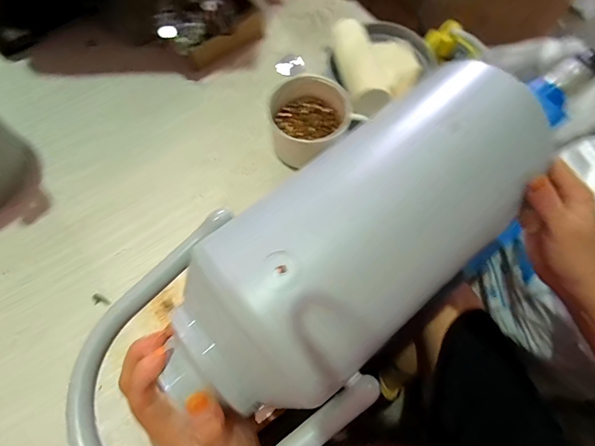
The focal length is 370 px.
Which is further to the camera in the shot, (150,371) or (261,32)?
(261,32)

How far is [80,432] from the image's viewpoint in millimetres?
285

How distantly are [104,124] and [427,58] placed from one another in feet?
1.667

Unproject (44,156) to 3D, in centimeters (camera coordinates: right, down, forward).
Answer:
(-36.5, -9.7, 54.1)

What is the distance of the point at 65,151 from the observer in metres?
0.554

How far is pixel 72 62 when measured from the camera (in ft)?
1.991

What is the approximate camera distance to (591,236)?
1.039 ft

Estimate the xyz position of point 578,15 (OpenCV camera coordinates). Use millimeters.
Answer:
(1169, -866, 1561)

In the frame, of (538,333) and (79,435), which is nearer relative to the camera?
(79,435)

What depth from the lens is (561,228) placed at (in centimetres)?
31.5

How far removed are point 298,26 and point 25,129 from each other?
1.548 ft

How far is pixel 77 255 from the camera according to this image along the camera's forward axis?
1.699 ft

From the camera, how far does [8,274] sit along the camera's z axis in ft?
1.604

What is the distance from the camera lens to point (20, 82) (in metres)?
0.582

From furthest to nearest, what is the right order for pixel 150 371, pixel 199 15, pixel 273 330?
pixel 199 15
pixel 150 371
pixel 273 330

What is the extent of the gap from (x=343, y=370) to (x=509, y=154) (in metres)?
0.221

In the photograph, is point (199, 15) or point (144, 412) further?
point (199, 15)

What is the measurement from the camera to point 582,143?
0.592 m

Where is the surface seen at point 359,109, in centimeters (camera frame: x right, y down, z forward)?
(8.1, -14.7, 48.5)

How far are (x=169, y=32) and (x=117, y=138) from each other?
177 mm

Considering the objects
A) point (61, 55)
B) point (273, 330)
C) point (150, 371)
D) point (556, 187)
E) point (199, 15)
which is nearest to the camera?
point (273, 330)

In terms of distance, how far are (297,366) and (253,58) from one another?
0.525 metres

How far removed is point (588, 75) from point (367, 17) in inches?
14.50
